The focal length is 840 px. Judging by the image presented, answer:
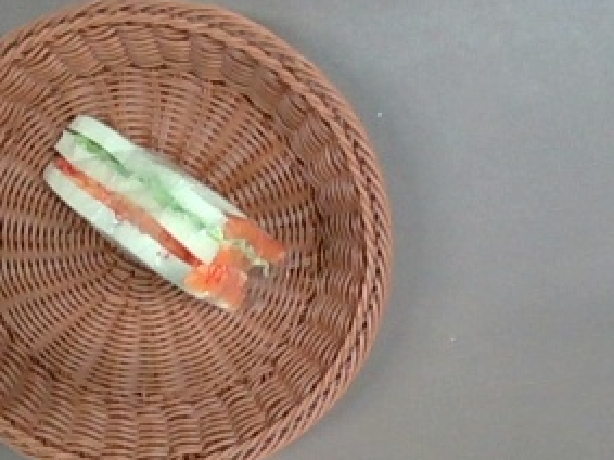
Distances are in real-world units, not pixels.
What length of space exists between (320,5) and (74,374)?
28.1 cm

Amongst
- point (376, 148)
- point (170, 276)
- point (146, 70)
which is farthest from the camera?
point (376, 148)

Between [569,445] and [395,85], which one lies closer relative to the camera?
[395,85]

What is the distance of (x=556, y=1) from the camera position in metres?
0.54

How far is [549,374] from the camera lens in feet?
1.92

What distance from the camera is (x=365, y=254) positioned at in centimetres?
50.1

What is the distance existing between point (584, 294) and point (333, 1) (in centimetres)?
25.1

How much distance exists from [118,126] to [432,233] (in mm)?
212

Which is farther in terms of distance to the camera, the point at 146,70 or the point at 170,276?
the point at 146,70

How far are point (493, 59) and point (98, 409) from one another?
33.4 centimetres

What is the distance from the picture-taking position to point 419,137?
547 millimetres

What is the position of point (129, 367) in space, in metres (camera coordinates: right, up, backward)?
(-0.117, -0.090, -0.539)

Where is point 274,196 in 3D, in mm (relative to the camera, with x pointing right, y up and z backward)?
(-21, 20, -526)

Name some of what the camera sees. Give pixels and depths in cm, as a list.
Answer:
- sandwich [163,211]: 42.9 cm
- counter [547,7]: 54.1 cm

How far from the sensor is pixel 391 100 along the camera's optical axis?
54.1 centimetres

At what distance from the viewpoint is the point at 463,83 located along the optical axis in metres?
0.54

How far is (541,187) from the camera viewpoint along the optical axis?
22.09 inches

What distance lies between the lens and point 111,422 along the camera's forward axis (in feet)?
1.74
